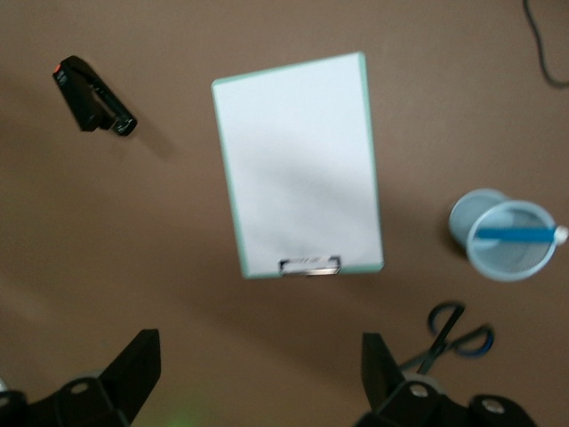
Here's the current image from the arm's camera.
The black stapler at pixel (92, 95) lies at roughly 49.2 cm from the camera.
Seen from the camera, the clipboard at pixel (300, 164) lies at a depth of 50.7 cm.
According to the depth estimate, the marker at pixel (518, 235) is 39.0 cm from the camera.
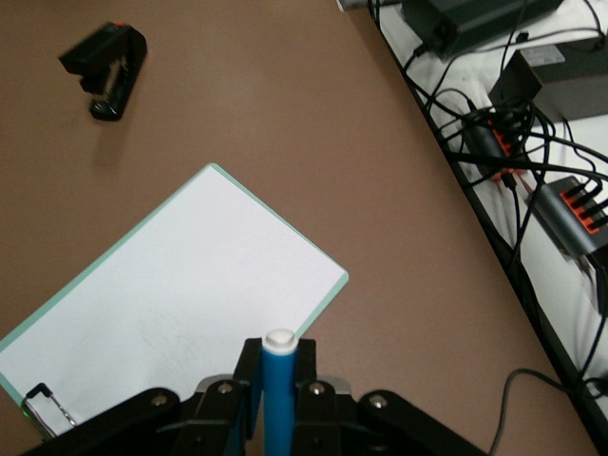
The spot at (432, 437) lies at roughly 9.5 cm from the camera.
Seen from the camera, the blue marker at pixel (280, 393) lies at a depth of 14.8 cm.
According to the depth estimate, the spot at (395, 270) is 41.7 cm from the camera.
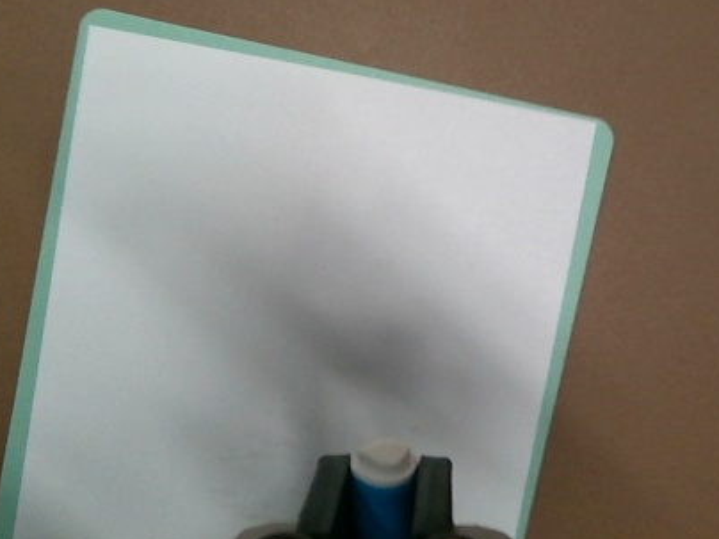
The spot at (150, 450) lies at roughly 30.2 cm from the camera.
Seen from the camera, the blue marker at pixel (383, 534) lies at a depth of 15.4 cm.
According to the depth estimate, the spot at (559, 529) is 29.8 cm from the camera.
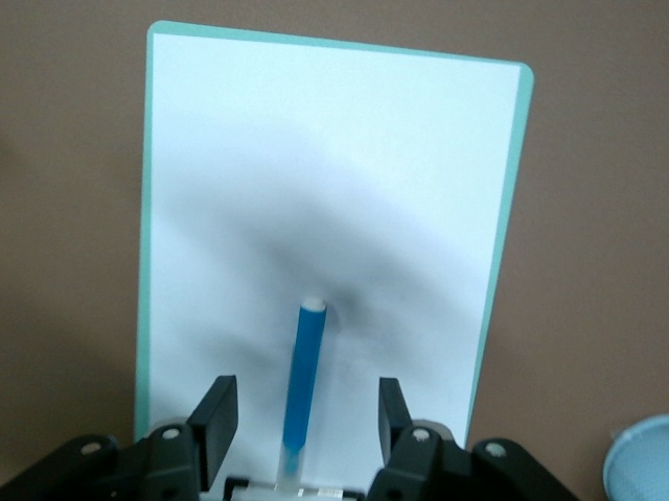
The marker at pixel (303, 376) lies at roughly 24.8 cm from the camera.
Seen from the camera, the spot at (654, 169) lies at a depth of 24.1 cm.
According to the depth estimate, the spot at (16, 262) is 25.4 cm from the camera.
